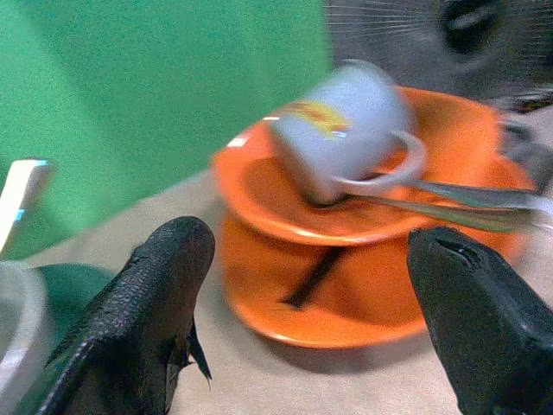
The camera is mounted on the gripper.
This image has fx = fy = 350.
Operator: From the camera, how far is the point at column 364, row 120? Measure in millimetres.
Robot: Estimated at 226 millimetres.
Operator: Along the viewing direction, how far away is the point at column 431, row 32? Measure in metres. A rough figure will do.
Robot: It's 0.50 metres away.
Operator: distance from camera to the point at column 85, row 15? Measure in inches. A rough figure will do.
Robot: Depth: 11 inches.
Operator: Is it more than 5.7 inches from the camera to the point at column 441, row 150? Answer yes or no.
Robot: yes
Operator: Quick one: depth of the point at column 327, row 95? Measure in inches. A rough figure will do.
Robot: Approximately 9 inches.
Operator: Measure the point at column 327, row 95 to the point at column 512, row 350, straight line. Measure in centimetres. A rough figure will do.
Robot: I'd say 20 centimetres.
